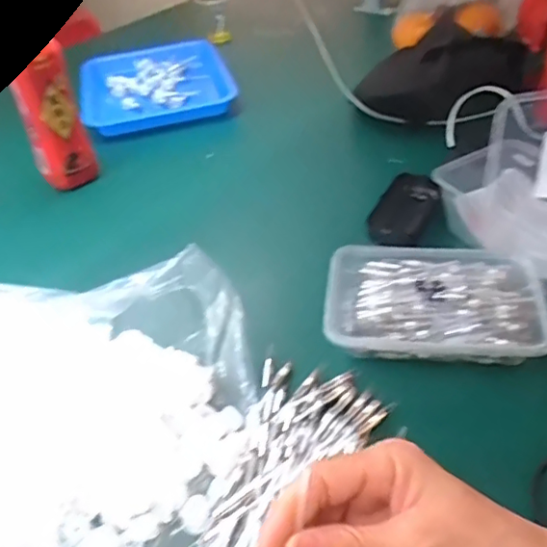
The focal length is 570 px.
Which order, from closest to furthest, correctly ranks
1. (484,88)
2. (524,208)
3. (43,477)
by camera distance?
1. (43,477)
2. (524,208)
3. (484,88)

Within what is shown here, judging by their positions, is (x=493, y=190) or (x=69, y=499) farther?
(x=493, y=190)

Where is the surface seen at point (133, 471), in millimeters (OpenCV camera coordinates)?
(-96, 135, 393)

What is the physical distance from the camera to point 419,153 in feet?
2.330

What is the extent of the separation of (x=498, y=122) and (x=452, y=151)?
0.279ft

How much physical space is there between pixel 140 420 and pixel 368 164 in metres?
0.457

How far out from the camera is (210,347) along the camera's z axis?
1.541 feet

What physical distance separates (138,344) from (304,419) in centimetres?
15.3

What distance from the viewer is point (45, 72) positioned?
65.2 cm

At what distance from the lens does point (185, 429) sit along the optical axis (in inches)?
16.37

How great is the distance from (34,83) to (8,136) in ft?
0.806

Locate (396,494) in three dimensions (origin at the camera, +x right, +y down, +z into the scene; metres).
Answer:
(0.055, 0.098, 0.256)

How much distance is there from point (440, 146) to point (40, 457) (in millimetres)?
547

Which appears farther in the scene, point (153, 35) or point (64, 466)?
point (153, 35)

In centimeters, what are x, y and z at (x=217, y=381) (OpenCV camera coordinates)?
(-4.5, 8.7, 46.0)

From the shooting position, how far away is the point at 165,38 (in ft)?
3.779

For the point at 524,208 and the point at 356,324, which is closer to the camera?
the point at 356,324

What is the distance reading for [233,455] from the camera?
398mm

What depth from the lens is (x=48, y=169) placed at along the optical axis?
0.714 meters

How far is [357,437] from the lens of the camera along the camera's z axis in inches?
15.70

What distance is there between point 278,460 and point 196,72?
2.504 feet

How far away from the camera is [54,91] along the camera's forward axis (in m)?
0.668

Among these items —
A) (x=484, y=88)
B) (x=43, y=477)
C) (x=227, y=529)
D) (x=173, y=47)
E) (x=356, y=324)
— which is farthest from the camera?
(x=173, y=47)
